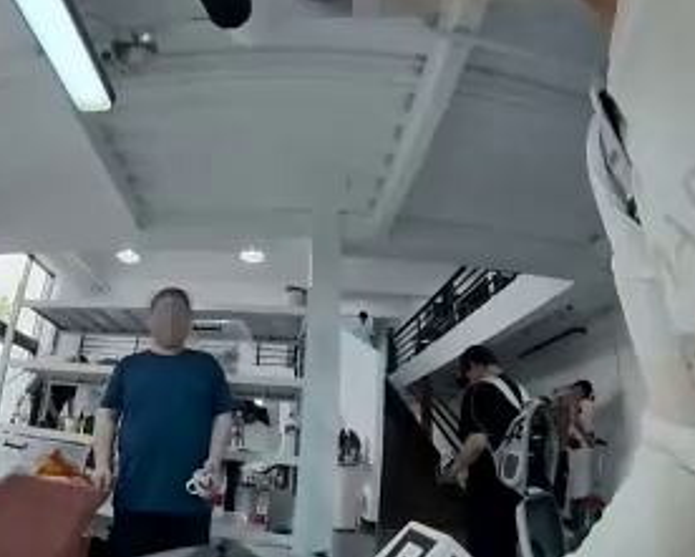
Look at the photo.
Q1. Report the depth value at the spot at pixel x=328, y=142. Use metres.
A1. About 2.49 m.

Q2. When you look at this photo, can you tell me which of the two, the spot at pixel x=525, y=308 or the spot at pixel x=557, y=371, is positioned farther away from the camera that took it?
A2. The spot at pixel x=557, y=371.

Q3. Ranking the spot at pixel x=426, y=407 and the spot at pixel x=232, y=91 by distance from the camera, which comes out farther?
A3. The spot at pixel x=426, y=407.

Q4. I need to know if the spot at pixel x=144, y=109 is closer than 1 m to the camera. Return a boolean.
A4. False

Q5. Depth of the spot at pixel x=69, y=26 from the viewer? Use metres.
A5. About 1.16 m.

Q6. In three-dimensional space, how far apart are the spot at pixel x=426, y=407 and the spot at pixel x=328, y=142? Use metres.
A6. About 5.45 m.

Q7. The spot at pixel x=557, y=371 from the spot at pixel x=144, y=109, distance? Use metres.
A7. About 5.94 m.

